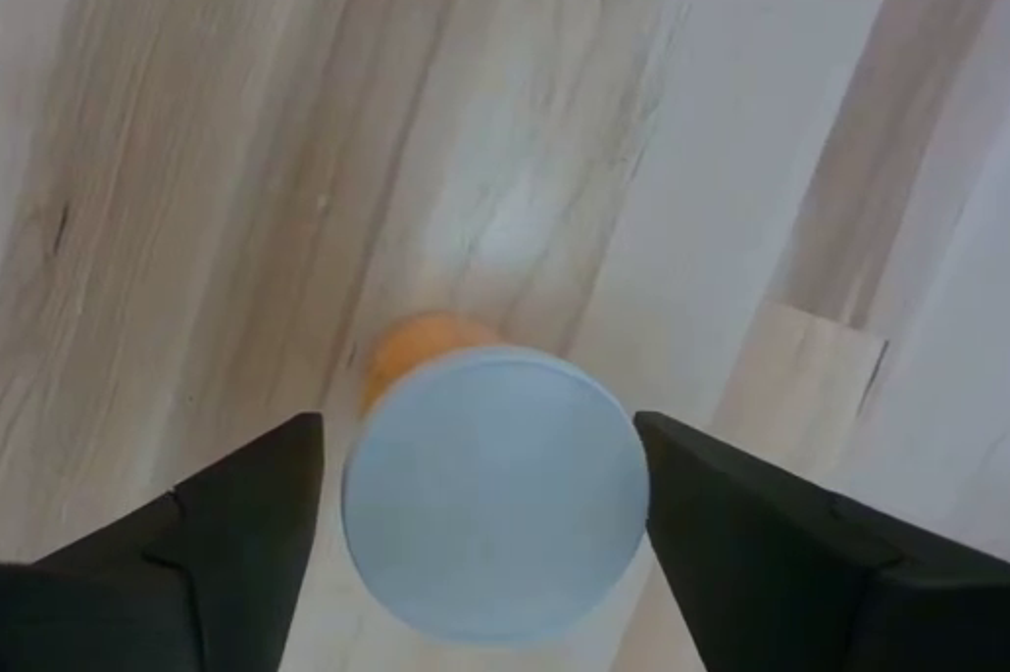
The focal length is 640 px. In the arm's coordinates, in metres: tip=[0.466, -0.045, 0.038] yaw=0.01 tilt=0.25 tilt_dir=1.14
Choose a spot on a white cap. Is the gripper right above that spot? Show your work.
White cap: at (497, 480)
Where the gripper would land: (477, 435)
Gap right in the image ~ -0.001 m
Gap up in the image ~ -0.001 m
Image right, in the arm's axes = (cos(yaw), sin(yaw)) = (cos(0.01), sin(0.01)) = (1.000, 0.010)
Image up, in the arm's axes = (-sin(yaw), cos(yaw)) = (-0.010, 1.000)
Move = gap right * image right + gap up * image up = -0.001 * (1.000, 0.010) + (-0.001) * (-0.010, 1.000) = (-0.001, -0.001) m
New position = tip + move = (0.466, -0.045) + (-0.001, -0.001) = (0.465, -0.046) m
Length of the move = sqrt((-0.001)**2 + (-0.001)**2) = 0.001 m
Lined up (within 0.02 m)? 0.001 < 0.02, so yes
